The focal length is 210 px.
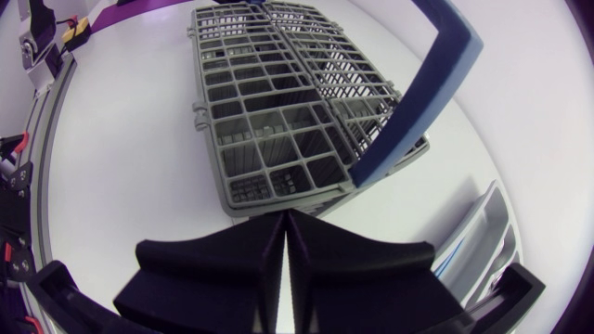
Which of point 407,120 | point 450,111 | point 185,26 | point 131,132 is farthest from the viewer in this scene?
point 450,111

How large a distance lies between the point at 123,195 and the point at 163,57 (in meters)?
0.24

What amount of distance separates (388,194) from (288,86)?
0.19 m

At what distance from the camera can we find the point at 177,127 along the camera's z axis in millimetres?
233

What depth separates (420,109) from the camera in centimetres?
6.8

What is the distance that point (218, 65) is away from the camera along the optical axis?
145mm

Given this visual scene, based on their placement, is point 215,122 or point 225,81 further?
point 225,81

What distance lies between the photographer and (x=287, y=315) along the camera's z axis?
159 mm

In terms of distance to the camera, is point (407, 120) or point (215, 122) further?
point (215, 122)

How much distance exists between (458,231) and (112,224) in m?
0.43

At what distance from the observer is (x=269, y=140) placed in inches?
4.65

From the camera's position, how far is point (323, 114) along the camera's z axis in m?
0.14

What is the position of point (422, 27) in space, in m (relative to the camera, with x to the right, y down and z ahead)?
(0.400, -0.385, 0.446)

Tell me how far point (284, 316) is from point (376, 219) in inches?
5.91

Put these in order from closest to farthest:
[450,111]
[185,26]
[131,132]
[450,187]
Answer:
[131,132] < [450,187] < [185,26] < [450,111]

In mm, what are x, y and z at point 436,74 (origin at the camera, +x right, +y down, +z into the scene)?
(52, -29, 57)

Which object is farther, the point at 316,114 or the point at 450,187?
the point at 450,187

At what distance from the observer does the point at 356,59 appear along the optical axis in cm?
17.8

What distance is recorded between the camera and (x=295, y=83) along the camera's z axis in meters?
0.15

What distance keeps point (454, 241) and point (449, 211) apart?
0.322 ft

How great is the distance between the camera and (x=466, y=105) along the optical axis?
0.42 m

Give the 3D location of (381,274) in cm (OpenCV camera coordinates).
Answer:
(2.0, 2.6, 3.7)

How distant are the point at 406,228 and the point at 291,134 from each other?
21.3cm
